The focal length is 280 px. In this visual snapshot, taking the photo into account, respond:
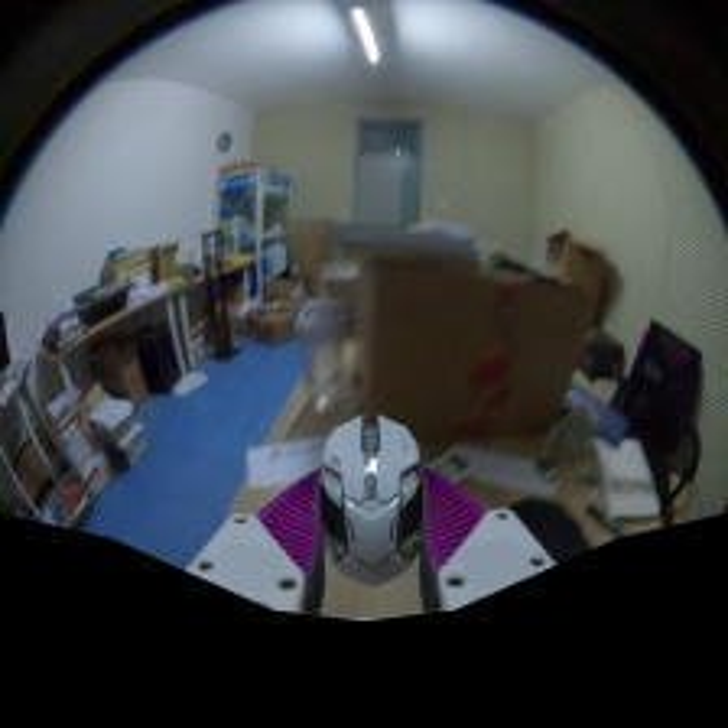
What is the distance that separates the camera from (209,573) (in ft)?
0.202

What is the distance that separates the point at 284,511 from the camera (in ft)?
0.356

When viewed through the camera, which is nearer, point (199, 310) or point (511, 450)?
point (511, 450)

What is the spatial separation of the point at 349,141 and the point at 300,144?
69.7 cm

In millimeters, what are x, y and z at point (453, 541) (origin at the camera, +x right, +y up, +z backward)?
(33, -66, -86)

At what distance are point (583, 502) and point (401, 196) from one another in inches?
145.55

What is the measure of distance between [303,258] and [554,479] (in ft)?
10.275

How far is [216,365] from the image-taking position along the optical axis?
223.3cm

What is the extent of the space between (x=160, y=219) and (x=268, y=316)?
1556mm

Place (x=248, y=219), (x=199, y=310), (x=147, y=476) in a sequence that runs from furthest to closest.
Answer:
(x=248, y=219) > (x=199, y=310) > (x=147, y=476)

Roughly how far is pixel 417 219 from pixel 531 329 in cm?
338.9

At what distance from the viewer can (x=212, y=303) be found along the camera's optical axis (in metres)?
2.264

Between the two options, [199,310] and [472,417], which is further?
[199,310]

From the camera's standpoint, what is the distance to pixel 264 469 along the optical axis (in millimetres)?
429

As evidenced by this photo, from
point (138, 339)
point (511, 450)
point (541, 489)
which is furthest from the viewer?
point (138, 339)

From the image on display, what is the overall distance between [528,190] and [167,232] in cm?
432.1

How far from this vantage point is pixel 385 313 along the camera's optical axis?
0.391 meters

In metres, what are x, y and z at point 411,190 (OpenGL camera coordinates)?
(0.594, 2.210, -3.114)

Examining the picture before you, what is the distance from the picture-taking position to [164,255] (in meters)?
1.794

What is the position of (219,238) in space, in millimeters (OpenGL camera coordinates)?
(-1290, 1106, -2113)

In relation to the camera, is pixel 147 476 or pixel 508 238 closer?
pixel 147 476

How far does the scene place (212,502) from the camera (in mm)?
1065

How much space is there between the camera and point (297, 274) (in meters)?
3.097
